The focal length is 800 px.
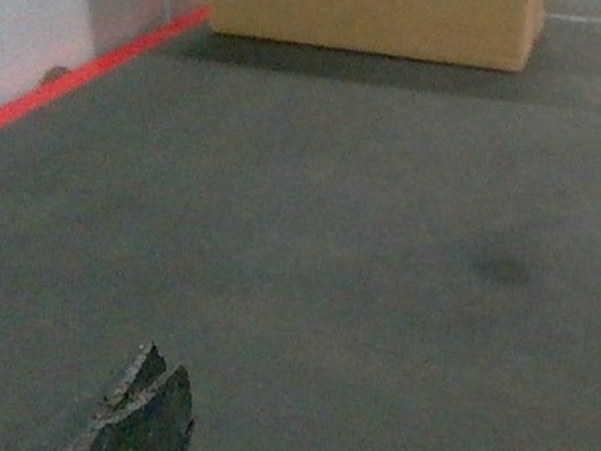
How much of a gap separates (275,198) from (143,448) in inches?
25.55

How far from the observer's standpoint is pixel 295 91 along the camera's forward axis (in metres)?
0.99

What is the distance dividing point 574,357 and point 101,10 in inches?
33.25

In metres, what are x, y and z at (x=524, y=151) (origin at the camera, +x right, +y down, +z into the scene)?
(0.237, -0.079, 0.826)

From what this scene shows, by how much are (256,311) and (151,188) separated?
0.23 metres

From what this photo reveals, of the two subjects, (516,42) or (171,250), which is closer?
(171,250)

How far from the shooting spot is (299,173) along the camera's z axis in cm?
78.7

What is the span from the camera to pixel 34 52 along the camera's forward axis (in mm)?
1012

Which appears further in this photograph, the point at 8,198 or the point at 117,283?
the point at 8,198

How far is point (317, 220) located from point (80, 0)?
555 mm

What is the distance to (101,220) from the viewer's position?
2.320ft

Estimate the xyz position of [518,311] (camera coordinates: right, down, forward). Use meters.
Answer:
(0.156, 0.063, 0.563)

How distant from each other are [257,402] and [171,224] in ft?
0.81

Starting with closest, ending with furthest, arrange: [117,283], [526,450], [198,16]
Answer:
[526,450], [117,283], [198,16]

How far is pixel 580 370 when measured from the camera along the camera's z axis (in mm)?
502

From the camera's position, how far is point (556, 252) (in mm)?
639

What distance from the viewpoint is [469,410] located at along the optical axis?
475 mm

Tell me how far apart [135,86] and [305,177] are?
33.3 centimetres

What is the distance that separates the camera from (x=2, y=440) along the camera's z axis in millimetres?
479

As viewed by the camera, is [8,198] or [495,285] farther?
[8,198]

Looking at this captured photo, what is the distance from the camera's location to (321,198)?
73.7 centimetres

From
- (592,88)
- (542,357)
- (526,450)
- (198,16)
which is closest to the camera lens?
(526,450)

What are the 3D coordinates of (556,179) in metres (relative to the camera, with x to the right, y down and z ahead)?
(0.251, -0.046, 0.763)
